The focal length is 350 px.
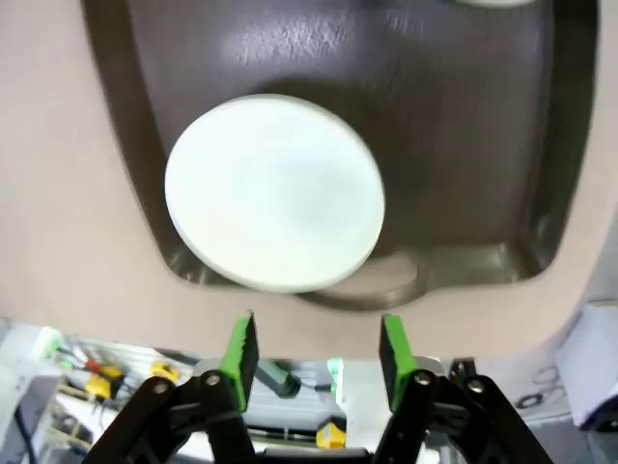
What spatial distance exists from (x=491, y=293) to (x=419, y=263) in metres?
0.09

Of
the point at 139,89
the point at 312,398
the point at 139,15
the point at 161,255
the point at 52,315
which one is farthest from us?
the point at 312,398

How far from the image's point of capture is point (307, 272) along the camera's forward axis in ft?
0.64

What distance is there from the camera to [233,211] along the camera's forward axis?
17.5 centimetres

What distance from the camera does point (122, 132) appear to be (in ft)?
0.61

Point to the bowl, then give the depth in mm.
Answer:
(275, 191), 166 mm

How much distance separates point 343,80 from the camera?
0.583 ft

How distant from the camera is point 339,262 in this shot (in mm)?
187

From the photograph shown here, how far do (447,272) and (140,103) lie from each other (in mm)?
236

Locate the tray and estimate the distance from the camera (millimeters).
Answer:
(463, 145), 192 millimeters

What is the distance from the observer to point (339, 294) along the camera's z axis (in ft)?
0.81

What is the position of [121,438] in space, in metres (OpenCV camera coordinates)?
(-0.056, 0.059, 0.081)

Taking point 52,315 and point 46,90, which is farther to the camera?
point 52,315

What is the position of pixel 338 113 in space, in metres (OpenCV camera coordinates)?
(0.016, -0.072, 0.190)

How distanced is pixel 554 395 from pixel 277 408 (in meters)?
2.61

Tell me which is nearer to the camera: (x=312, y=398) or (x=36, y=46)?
(x=36, y=46)

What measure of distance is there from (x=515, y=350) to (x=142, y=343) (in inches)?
16.76

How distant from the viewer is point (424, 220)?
230mm

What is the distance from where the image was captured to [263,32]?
6.48 inches
